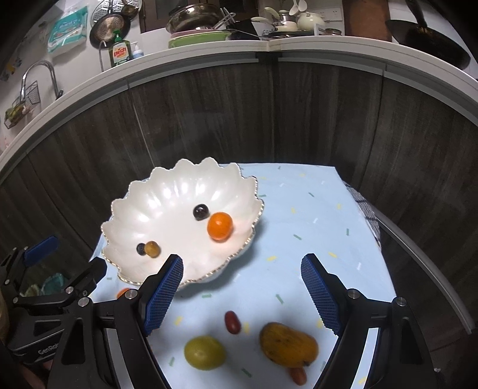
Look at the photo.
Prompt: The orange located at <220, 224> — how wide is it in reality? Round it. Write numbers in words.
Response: Four centimetres

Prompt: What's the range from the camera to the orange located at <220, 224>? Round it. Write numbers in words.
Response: Twenty-eight centimetres

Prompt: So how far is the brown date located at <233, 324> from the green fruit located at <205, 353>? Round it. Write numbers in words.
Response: Six centimetres

